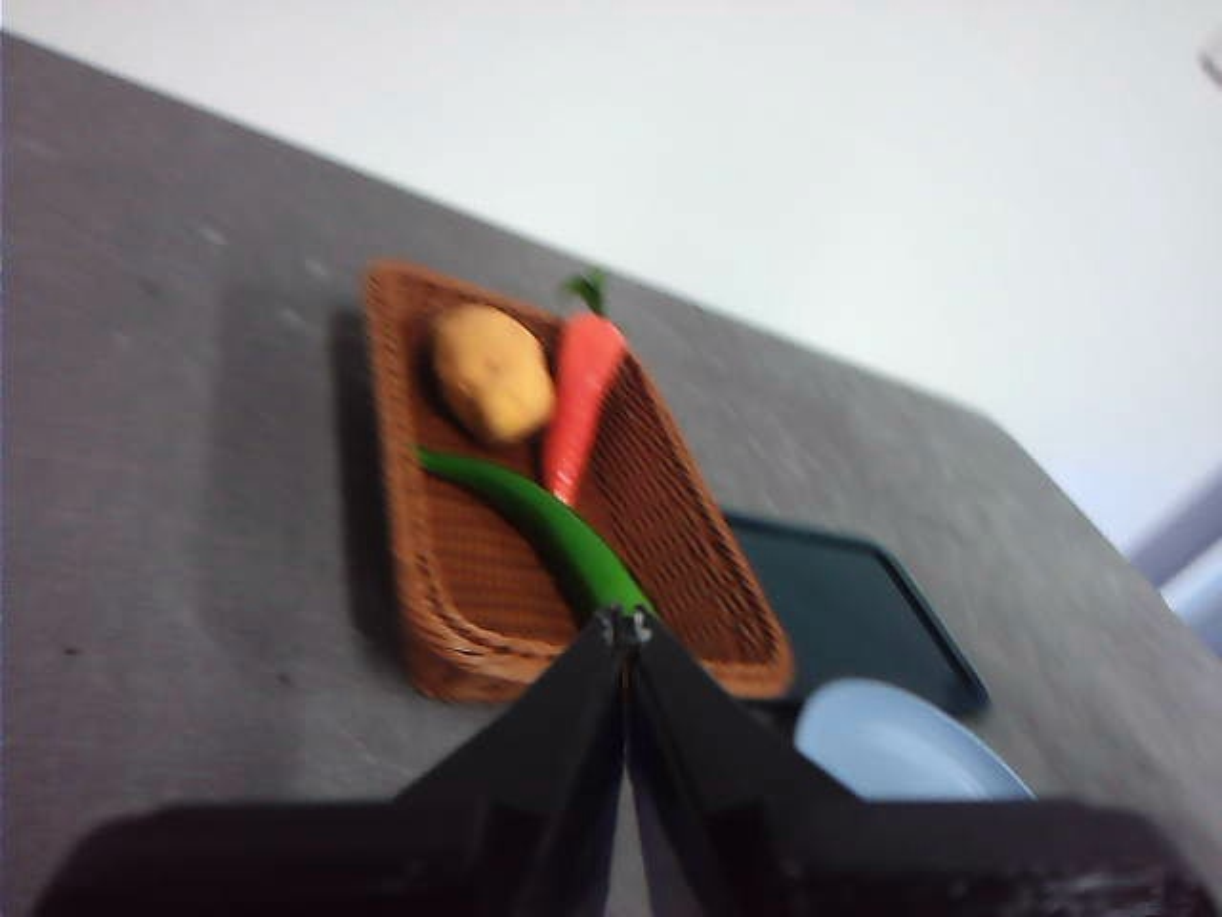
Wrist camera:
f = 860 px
Where in the image do you see a long dark green pepper, and how far from the camera (in mm)? Write "not visible" for anything that's not in the picture. (539, 524), 444 mm
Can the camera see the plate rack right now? No
Find a red-orange carrot. Give the pixel, then the depth in mm. Write "not visible" for anything that's not in the picture. (581, 396), 517 mm
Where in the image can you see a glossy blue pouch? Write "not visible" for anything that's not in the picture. not visible
